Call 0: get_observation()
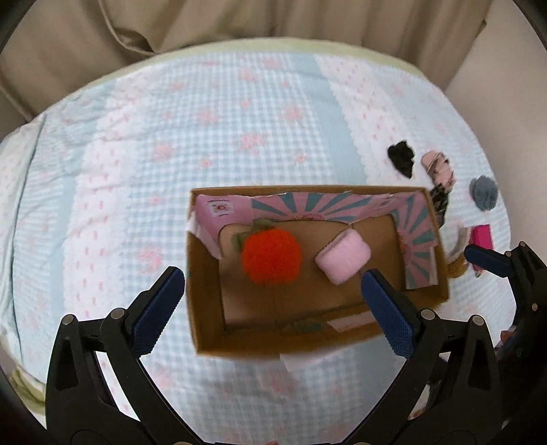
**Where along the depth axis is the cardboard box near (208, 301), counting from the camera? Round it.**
Approx. 21 cm

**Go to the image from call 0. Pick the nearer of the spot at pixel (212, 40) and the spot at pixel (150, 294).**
The spot at pixel (150, 294)

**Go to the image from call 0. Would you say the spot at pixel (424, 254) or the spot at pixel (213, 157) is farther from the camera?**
The spot at pixel (213, 157)

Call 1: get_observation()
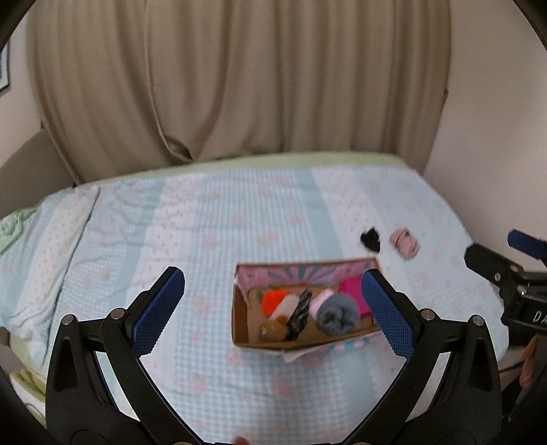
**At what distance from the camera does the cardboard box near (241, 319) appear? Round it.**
Approx. 37 cm

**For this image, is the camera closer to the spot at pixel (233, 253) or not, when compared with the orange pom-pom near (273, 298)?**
No

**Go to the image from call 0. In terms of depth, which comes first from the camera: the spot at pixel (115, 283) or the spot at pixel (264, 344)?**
The spot at pixel (264, 344)

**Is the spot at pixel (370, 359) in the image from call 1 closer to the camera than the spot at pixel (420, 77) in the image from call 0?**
Yes

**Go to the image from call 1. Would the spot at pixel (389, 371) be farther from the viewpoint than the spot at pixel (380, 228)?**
No

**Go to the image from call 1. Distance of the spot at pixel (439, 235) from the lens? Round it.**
Approx. 55 cm

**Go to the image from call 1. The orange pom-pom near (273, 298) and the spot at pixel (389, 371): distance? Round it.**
Approx. 32 cm

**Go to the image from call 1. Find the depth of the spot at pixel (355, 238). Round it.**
Approx. 58 cm

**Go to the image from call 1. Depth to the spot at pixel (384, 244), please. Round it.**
Approx. 55 cm

